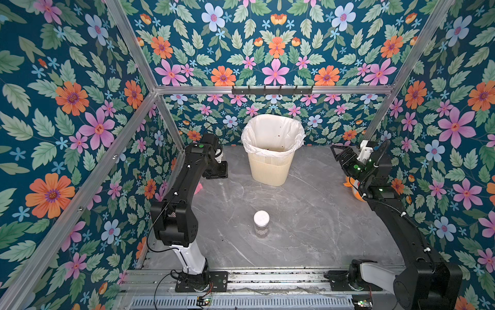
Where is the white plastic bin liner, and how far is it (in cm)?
(269, 134), 98.7 cm
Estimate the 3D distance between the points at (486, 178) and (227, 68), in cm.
102.3
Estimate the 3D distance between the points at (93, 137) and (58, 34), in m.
0.293
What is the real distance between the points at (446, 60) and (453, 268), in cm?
73.5
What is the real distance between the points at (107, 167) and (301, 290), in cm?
84.0
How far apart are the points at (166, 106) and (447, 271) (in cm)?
124.2
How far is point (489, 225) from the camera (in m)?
0.574
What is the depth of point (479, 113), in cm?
59.6
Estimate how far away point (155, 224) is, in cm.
47.6
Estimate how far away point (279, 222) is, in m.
0.913
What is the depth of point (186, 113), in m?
1.070
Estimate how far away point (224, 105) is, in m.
1.034
